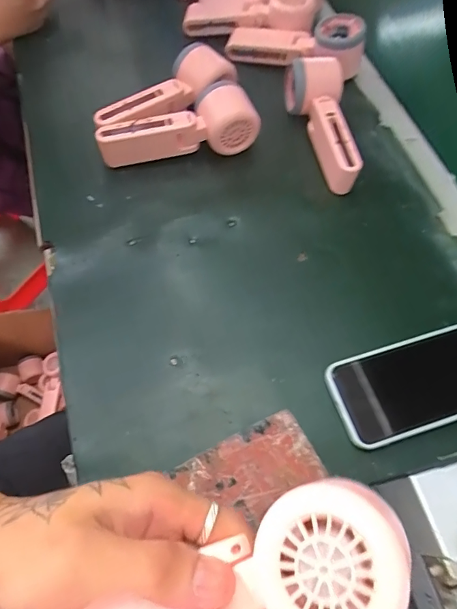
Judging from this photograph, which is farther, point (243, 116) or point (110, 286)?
point (243, 116)

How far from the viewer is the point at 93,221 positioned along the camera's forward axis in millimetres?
452

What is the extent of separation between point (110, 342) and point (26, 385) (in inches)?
30.97

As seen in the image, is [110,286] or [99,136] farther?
[99,136]

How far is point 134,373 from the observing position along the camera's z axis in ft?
1.25

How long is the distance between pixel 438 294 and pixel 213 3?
483 mm

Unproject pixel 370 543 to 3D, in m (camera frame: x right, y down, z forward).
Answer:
(0.053, 0.089, 0.160)

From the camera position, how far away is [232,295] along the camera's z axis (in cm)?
41.3

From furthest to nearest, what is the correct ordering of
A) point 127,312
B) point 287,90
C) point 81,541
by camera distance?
1. point 287,90
2. point 127,312
3. point 81,541

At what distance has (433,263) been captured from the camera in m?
0.42

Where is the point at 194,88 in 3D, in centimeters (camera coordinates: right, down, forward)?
(-3.8, -24.0, 48.0)

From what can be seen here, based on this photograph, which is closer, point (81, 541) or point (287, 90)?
point (81, 541)

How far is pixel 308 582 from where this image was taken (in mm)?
163

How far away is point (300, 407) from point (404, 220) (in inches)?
9.07

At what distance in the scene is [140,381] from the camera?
1.241ft

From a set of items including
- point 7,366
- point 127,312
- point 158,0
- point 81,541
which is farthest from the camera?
point 7,366

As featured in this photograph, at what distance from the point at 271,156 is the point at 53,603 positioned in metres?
0.45

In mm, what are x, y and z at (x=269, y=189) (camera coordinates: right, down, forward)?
(45, -126, 471)

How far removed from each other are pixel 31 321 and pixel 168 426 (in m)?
0.67

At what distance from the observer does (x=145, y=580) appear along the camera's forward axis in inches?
6.95

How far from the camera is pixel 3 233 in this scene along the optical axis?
4.312 feet

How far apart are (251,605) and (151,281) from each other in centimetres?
28.1

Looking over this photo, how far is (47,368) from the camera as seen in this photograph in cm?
102.3
